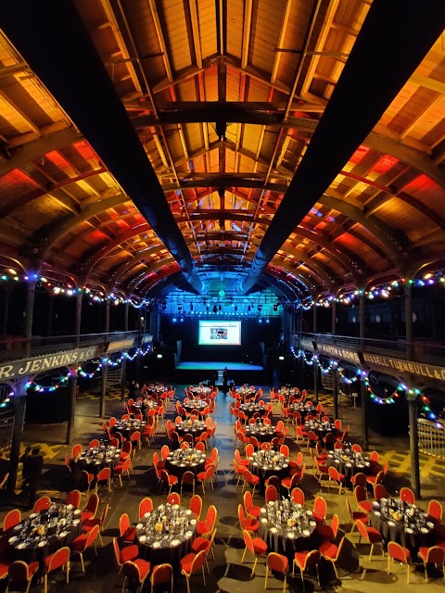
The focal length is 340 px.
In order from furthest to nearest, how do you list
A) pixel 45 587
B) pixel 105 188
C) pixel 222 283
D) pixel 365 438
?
pixel 222 283
pixel 365 438
pixel 105 188
pixel 45 587

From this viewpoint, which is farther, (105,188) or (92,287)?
(92,287)

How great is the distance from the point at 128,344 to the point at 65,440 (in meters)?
6.82

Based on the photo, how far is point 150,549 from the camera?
578 centimetres

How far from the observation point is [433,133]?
6.11 m

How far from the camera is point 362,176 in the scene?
824cm

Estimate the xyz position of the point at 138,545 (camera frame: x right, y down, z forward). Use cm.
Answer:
(-148, 438, 595)

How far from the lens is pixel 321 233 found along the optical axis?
13.9 m

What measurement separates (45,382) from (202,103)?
15014 mm

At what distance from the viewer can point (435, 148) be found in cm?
640

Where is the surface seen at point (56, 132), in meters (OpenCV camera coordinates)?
(-3.18, -3.14, 6.46)

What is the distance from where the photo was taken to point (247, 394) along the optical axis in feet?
59.3

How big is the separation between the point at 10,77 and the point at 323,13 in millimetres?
4724

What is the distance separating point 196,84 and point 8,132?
3.71 meters

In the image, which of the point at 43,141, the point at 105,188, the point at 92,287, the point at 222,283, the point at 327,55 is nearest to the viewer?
the point at 327,55

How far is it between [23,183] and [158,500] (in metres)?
8.65

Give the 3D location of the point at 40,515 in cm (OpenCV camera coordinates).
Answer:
(-353, 425, 655)

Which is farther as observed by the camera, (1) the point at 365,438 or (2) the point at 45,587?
(1) the point at 365,438

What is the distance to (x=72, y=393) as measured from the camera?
43.0ft

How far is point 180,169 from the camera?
1027cm

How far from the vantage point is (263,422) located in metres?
13.3

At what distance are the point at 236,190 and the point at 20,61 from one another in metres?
7.72
